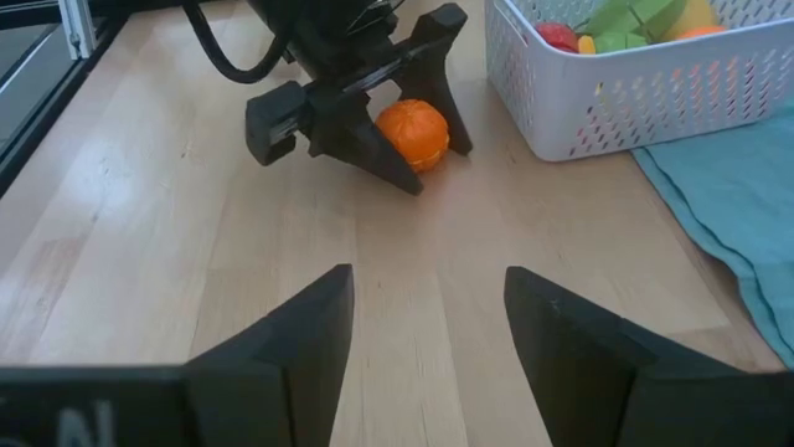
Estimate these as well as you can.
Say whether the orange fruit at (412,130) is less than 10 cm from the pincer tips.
no
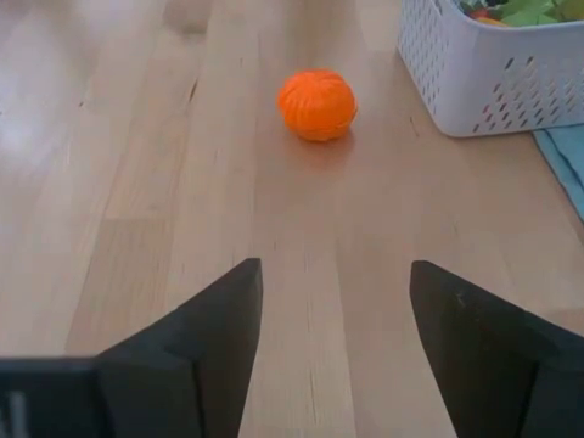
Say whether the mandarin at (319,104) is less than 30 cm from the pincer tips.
yes
